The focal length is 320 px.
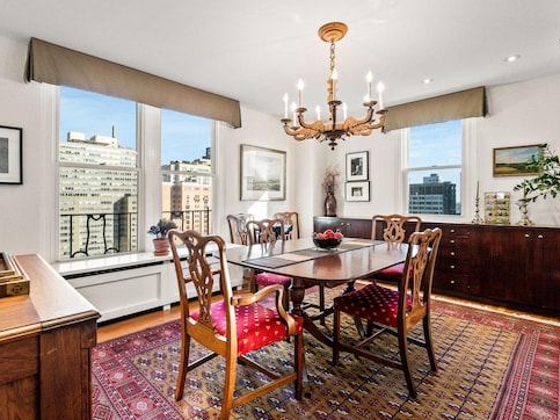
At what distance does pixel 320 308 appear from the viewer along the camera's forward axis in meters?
2.96

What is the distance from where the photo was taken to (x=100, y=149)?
10.6ft

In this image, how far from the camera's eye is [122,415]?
5.60 feet

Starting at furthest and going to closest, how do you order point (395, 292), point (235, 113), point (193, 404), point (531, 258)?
1. point (235, 113)
2. point (531, 258)
3. point (395, 292)
4. point (193, 404)

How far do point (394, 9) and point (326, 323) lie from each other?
102 inches

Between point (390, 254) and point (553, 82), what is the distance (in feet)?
9.34

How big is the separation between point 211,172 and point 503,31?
324cm

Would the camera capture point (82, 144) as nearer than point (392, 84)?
Yes

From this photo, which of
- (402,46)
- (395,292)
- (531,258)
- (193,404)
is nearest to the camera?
(193,404)

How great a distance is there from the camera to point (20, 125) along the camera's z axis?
260 cm

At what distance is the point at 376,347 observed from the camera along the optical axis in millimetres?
2583

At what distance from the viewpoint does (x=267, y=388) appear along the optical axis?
68.0 inches

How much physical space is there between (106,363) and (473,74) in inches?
173

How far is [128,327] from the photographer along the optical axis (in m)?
2.85

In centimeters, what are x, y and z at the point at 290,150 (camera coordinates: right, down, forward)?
(15, -100, 543)

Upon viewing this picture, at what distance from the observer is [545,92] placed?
3.70 meters

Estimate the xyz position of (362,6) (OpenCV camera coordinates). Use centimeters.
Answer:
(55, -140, 225)

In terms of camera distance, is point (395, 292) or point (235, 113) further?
point (235, 113)

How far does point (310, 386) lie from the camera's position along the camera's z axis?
2.03m

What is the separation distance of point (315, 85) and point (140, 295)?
299 centimetres

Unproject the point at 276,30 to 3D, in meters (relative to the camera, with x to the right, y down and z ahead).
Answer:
(-0.04, -1.42, 2.55)

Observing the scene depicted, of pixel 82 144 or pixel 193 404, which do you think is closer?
pixel 193 404

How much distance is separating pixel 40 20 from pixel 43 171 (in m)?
1.22
